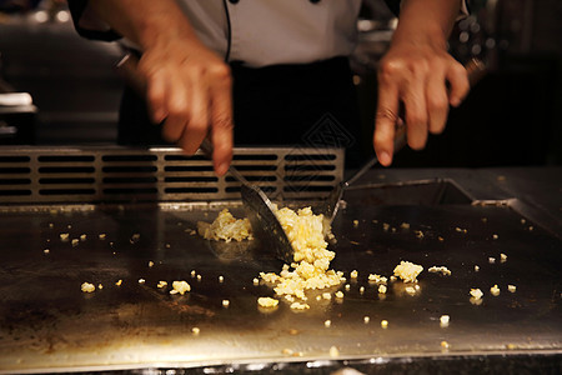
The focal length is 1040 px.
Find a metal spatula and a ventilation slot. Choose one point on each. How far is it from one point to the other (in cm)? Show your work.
Metal spatula: pixel (247, 189), depth ≈ 115.9 cm
Ventilation slot: pixel (66, 191), depth ≈ 125.9 cm
Gap across the image ≈ 22.4 cm
Depth gap = 125.9 - 115.9 = 10.0 cm
Straight-line distance = √(gap across the image² + depth gap²) = √(22.4² + 10.0²) = 24.5 cm
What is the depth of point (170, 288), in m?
1.02
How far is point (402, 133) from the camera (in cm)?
115.5
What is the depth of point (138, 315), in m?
0.95
